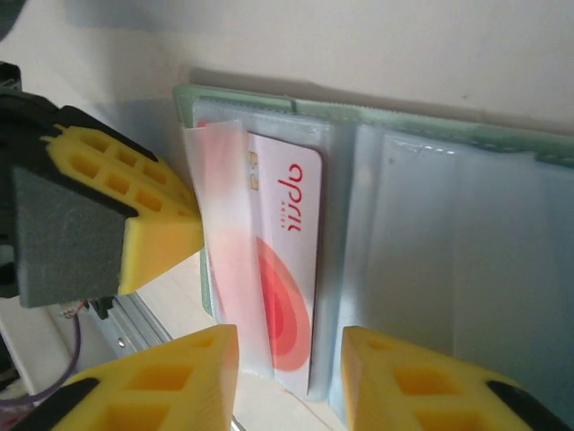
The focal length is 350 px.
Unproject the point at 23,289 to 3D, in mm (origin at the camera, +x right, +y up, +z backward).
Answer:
(-89, -25, -119)

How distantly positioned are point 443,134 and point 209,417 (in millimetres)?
73

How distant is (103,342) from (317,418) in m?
0.338

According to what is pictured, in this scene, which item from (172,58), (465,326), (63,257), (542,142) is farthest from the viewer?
(172,58)

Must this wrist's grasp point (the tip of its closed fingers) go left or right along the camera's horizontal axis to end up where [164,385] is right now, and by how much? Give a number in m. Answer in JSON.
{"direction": "left", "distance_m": 0.026}

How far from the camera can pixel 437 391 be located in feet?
0.228

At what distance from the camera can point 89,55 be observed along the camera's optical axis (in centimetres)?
19.1

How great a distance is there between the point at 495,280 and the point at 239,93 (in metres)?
0.089

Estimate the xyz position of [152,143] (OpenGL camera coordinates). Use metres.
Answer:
(-0.064, 0.035, -0.169)

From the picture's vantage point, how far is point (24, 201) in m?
0.103

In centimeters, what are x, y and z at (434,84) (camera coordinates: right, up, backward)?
(3.1, 2.7, -7.2)

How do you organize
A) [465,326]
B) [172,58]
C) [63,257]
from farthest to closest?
1. [172,58]
2. [63,257]
3. [465,326]

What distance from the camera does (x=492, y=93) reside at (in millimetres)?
66

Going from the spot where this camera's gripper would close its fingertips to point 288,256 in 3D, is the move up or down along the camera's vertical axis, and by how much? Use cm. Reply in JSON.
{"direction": "up", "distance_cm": 2.1}

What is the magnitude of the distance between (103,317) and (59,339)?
0.391 metres

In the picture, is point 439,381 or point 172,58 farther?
point 172,58

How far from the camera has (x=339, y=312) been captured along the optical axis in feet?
0.347

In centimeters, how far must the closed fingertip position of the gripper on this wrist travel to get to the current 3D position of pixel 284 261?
2.5

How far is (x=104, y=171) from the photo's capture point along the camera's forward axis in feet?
0.393

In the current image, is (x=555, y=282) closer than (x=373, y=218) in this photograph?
Yes

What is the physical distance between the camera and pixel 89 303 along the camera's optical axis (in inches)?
15.17

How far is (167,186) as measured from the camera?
140mm

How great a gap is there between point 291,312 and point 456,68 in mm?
82

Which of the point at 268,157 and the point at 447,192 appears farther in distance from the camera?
the point at 268,157

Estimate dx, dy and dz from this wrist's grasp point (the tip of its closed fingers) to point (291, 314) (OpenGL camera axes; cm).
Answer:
(0.1, 0.1, -2.1)

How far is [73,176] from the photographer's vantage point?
108mm
